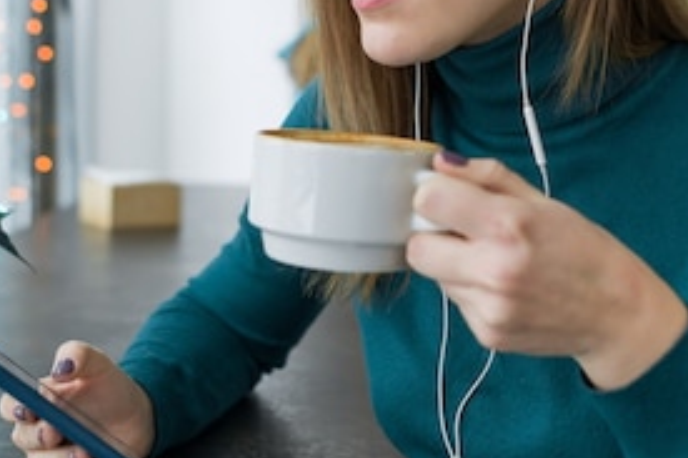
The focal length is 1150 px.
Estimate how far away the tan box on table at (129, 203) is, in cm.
225.4
